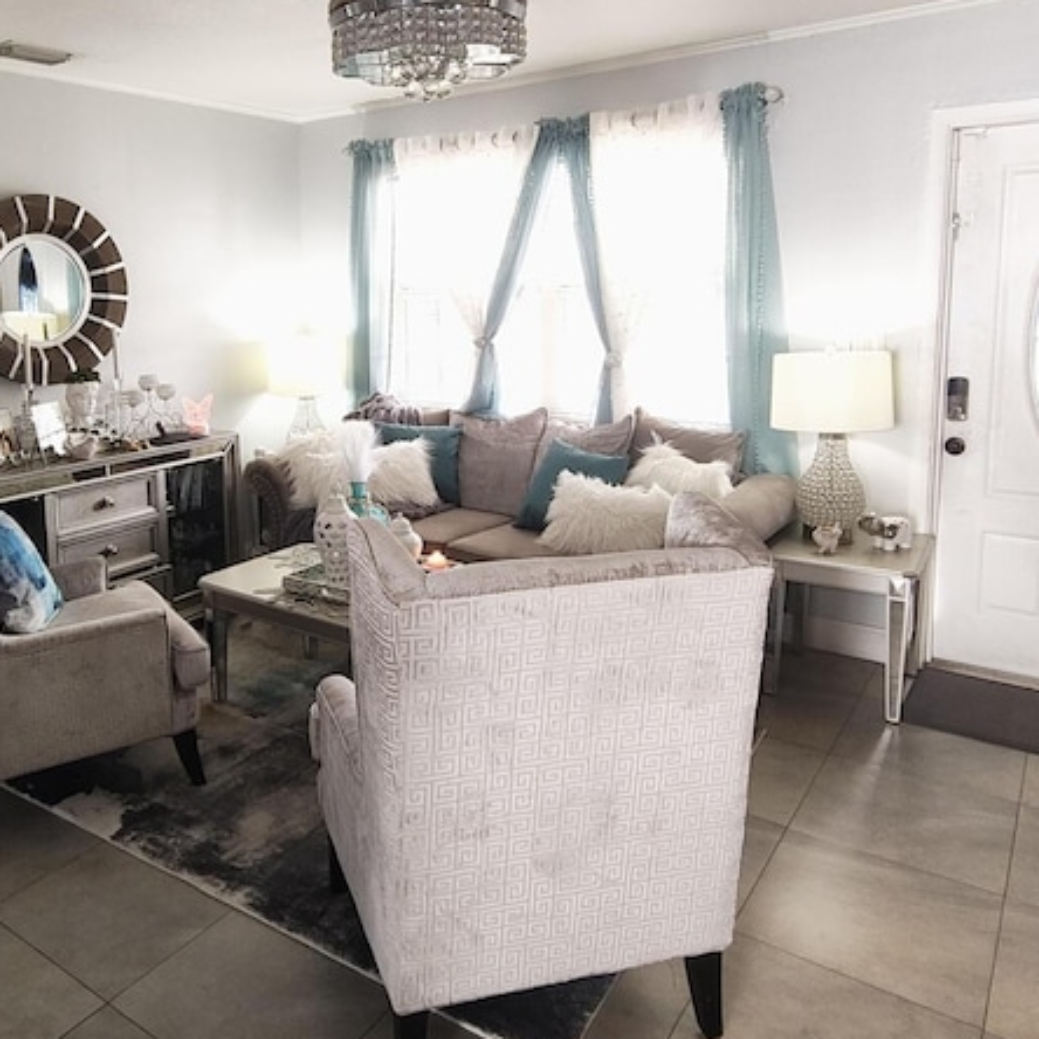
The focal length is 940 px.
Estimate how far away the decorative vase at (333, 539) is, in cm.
348.7
